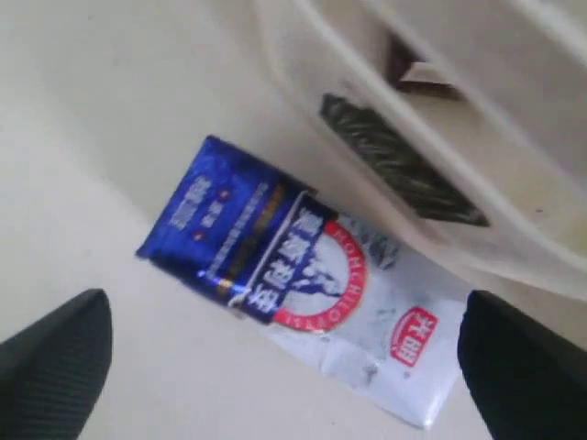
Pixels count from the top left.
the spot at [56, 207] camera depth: 18 centimeters.
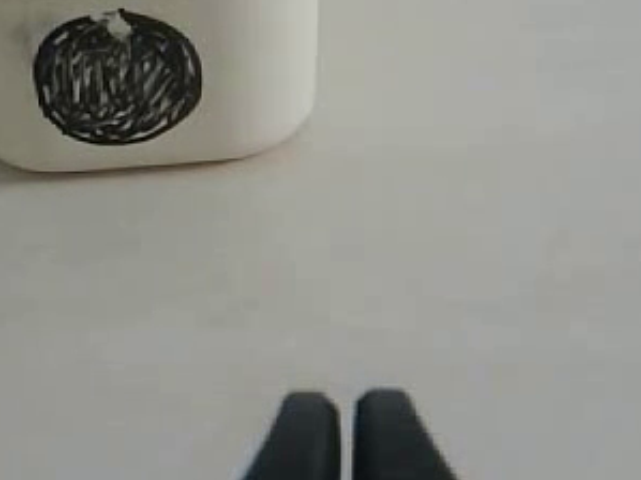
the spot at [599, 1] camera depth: 60 centimeters.
